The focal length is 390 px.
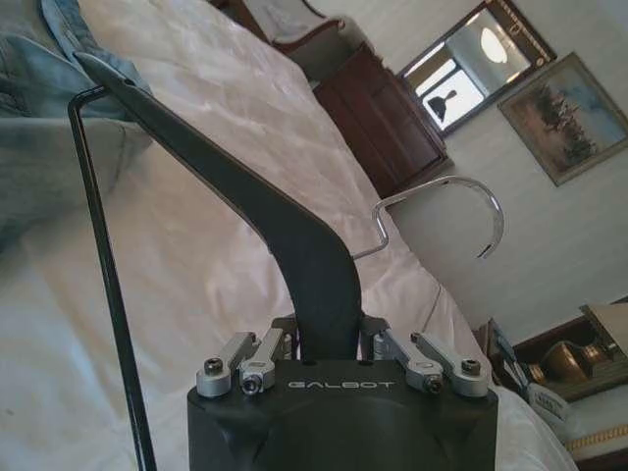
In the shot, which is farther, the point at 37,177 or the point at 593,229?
the point at 593,229

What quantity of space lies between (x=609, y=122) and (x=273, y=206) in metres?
3.557

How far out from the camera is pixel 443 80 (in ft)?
10.724

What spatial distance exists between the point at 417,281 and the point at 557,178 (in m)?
2.485

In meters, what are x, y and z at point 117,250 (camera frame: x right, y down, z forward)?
(-0.226, 0.016, 0.450)

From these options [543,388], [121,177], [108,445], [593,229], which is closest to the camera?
[108,445]

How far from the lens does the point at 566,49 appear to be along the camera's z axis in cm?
290.6

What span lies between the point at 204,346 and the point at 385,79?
3.006m

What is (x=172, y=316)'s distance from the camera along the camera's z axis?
0.453 m

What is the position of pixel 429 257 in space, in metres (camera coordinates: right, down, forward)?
(1.094, 0.186, 3.498)

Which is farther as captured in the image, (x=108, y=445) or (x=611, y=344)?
(x=611, y=344)

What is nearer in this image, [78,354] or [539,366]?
[78,354]

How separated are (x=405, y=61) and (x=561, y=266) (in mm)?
2172

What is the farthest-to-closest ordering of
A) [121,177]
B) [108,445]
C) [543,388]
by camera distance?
1. [543,388]
2. [121,177]
3. [108,445]

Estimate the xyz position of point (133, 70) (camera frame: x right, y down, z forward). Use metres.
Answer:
(-0.255, -0.243, 0.555)

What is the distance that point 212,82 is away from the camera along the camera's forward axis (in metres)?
0.900

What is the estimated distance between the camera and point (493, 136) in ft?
10.439

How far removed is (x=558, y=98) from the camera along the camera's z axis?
9.659ft

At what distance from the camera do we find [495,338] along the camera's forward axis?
1.961 m

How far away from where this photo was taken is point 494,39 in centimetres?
306.6

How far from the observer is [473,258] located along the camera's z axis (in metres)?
3.306

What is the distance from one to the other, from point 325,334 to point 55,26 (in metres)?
0.649

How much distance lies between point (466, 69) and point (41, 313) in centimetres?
355.4
